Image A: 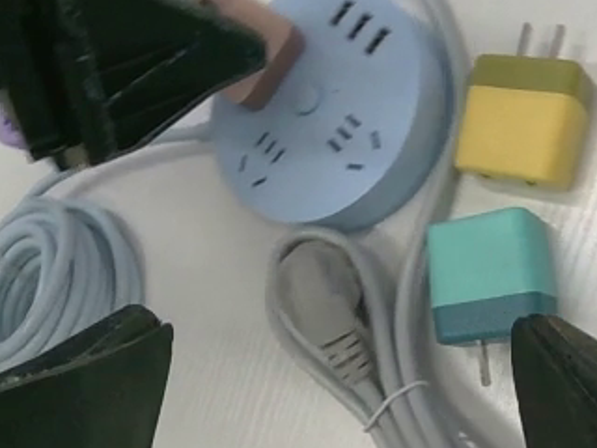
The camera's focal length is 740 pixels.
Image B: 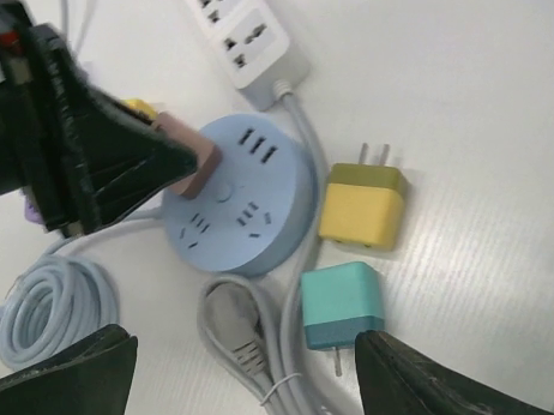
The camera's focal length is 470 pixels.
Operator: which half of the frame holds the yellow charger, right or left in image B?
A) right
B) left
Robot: A
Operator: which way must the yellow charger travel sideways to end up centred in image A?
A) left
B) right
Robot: A
